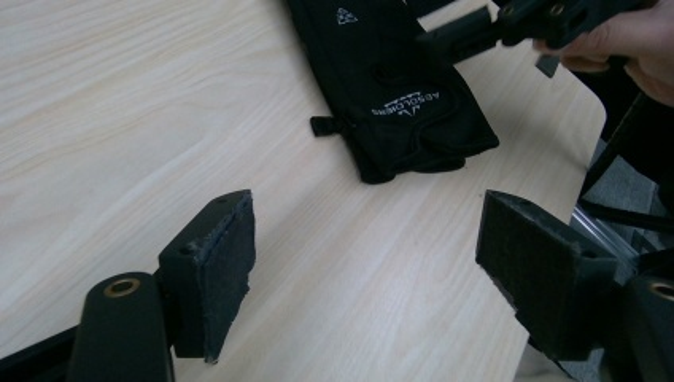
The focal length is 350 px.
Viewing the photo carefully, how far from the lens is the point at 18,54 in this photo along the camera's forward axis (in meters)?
0.18

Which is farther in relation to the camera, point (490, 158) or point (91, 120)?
point (490, 158)

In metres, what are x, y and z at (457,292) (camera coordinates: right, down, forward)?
(0.074, 0.062, 0.213)

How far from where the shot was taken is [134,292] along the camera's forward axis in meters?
0.06

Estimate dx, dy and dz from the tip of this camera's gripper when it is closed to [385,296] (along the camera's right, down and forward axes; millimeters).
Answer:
(18, 52, 82)

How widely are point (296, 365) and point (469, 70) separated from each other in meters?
0.27

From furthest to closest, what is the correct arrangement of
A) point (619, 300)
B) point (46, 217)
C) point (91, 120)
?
1. point (91, 120)
2. point (46, 217)
3. point (619, 300)

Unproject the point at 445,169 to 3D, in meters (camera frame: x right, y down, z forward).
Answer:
(0.077, -0.015, 0.246)

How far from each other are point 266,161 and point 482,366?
0.17 m

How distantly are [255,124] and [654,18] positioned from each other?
0.771 feet

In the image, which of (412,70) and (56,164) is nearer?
(56,164)

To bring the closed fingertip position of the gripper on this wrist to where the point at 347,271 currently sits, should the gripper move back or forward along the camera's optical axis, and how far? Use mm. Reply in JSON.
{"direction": "forward", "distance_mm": 81}

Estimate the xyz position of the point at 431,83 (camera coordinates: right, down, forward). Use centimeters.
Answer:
(6.9, -7.9, 25.4)

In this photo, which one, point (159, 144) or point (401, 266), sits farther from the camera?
point (401, 266)

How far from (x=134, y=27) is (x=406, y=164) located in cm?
18.7

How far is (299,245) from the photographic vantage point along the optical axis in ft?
0.62

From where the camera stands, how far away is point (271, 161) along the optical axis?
0.671ft

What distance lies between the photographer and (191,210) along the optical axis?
0.18m

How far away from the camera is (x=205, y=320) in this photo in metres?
0.07

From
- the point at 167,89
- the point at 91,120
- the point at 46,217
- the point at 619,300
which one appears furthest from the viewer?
the point at 167,89

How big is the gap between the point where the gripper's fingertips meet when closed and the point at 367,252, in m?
0.09

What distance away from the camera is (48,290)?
14.6cm

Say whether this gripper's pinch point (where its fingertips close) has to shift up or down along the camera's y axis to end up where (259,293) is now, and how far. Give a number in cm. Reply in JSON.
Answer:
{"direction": "down", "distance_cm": 4.4}

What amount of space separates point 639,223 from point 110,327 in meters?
1.43

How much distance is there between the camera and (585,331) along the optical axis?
0.07 meters

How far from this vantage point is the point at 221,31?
0.23 metres

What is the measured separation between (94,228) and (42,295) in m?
0.03
